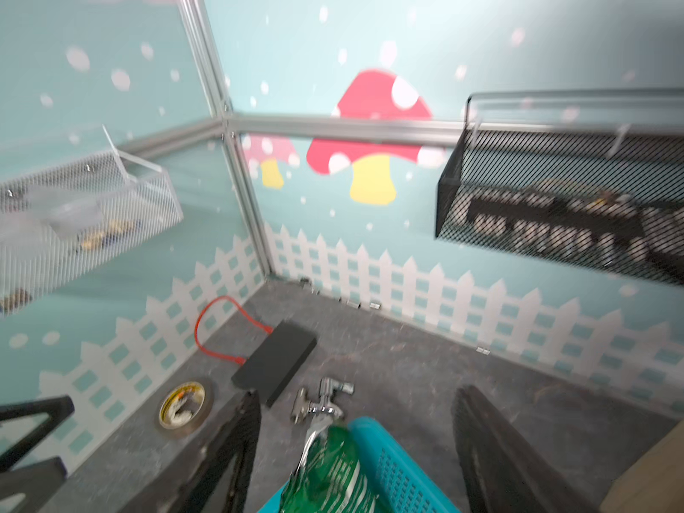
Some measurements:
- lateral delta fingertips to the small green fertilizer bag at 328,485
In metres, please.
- left by 0.033 m
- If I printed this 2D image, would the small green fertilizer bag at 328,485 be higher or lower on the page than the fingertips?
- lower
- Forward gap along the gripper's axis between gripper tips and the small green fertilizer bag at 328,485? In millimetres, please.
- about 122 mm
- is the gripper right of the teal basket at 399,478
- no
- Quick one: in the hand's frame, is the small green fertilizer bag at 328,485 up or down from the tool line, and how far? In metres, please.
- down by 0.293 m
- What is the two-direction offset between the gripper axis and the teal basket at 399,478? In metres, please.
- right by 0.059 m and down by 0.348 m
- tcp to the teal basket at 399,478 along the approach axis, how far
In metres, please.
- about 0.157 m
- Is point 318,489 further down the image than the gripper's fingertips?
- yes
